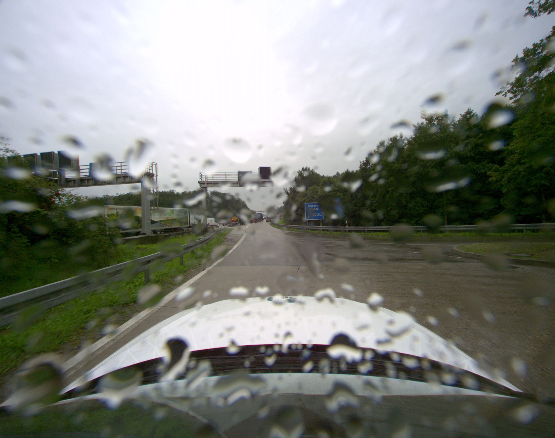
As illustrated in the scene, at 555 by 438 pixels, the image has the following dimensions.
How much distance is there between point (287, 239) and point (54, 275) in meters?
12.6

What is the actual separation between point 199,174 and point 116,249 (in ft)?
61.4

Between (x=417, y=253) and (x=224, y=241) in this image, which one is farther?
(x=224, y=241)

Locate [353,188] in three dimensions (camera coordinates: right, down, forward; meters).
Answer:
(16.44, -6.67, 47.29)

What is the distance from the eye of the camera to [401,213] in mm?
33864

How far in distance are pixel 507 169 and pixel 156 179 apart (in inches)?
1258

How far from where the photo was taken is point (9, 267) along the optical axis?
14.7 ft

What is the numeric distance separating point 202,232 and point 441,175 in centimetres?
3052

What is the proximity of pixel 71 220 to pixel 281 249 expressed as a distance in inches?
306

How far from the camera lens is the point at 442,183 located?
2504 centimetres

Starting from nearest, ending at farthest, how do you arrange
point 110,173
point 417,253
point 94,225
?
point 94,225
point 417,253
point 110,173

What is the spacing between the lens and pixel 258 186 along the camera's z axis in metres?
25.8

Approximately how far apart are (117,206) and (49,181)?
1978cm

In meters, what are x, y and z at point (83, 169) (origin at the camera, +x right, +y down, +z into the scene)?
(-16.79, -4.02, 17.64)

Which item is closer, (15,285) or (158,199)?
(15,285)

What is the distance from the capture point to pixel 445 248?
30.8ft

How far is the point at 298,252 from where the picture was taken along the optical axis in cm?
945

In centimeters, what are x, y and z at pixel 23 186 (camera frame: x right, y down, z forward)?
(-637, -76, 512)

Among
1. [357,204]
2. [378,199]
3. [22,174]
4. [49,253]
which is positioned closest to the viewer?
[22,174]

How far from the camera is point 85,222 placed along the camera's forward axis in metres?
6.20

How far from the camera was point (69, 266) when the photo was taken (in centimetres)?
576

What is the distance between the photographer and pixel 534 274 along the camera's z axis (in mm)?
5251

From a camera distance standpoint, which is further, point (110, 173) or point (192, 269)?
point (110, 173)
